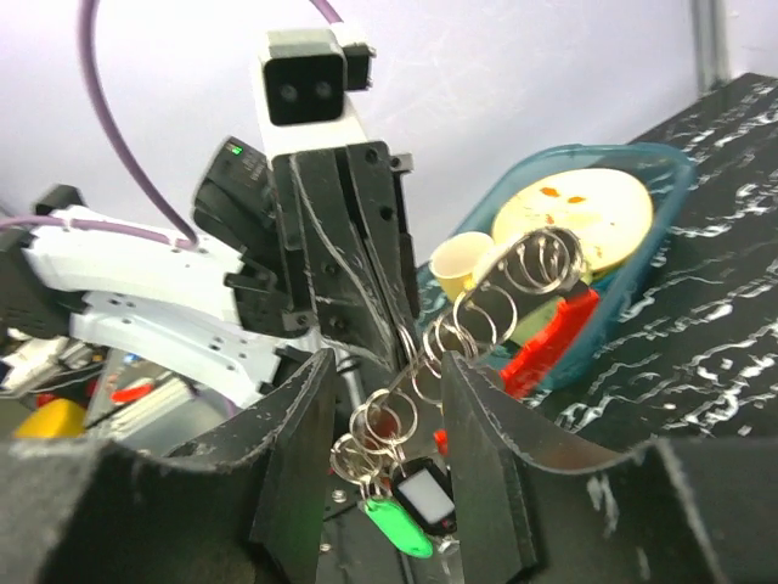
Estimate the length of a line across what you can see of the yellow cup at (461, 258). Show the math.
Actual size ≈ 8.6 cm
Edges: (438, 281), (486, 234)
Size in the image = √((486 - 438)² + (281 - 234)²) = 67 px
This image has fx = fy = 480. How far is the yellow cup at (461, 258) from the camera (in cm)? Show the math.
Depth = focal length × actual size / size in the image = 480 × 8.6 / 67 = 61.6 cm
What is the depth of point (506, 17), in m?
0.661
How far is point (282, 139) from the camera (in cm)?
25.2
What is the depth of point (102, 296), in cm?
45.0
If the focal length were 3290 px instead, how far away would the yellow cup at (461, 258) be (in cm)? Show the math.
Depth = focal length × actual size / size in the image = 3290 × 8.6 / 67 = 422.3 cm
